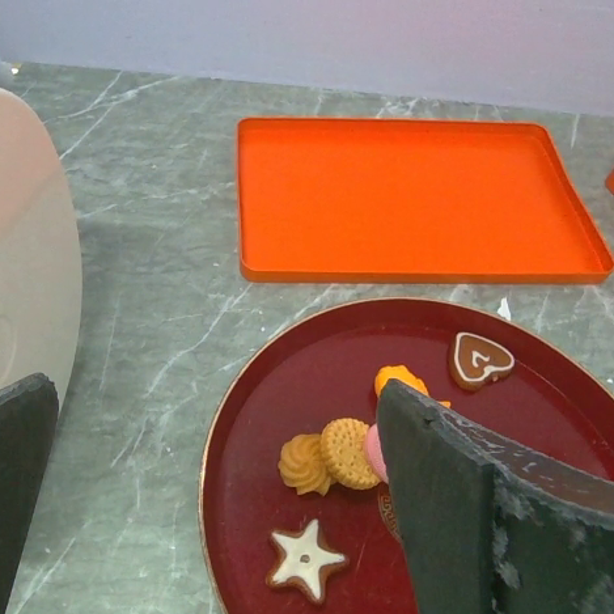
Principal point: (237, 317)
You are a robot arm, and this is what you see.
Prompt: With axes x right, y up, z backward, give the vector in cm that goes from the camera to the star.
Response: 4.3, -14.4, -33.5

Prompt: x, y, z in cm of the heart relative to the camera (x right, y up, z backward)?
Response: 18.0, -3.4, -41.7

